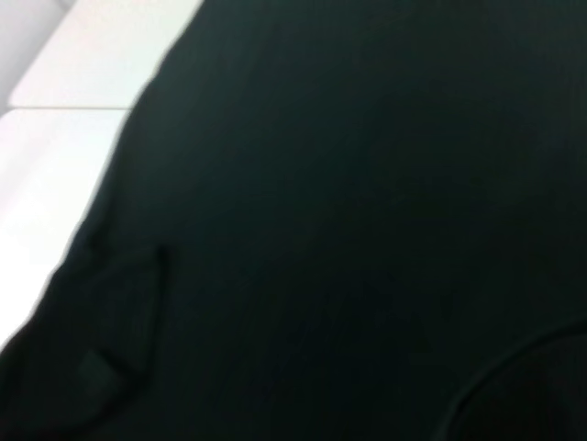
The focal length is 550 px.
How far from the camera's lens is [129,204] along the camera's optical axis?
19.45 inches

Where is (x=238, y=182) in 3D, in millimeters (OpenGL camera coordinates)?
(-48, 32, -443)

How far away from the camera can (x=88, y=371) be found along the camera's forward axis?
409mm

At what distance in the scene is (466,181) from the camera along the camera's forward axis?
1.132 ft

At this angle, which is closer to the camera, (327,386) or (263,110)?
(327,386)

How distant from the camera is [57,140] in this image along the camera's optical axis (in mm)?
631

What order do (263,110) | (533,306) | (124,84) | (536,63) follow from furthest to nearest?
(124,84) → (263,110) → (536,63) → (533,306)

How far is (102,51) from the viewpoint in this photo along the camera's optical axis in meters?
0.70

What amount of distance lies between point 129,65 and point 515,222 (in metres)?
0.49

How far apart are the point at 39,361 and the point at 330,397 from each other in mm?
251

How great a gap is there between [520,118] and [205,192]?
0.795 ft

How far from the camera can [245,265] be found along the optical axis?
393 mm

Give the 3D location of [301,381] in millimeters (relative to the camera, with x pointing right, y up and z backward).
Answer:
(1, -94, -328)

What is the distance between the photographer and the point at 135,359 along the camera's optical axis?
1.298 feet

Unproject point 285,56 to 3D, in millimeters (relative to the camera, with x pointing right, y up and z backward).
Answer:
(-12, 150, -505)

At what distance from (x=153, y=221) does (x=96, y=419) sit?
15.9 centimetres

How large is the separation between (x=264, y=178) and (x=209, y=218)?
5.3cm

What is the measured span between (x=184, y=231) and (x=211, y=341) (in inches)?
4.13

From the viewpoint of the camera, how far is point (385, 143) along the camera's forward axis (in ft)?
1.29

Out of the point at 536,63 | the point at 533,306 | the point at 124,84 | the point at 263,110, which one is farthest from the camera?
the point at 124,84

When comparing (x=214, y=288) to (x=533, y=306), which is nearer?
(x=533, y=306)

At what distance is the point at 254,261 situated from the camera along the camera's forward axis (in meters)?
0.39

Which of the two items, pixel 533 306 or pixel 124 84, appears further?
pixel 124 84
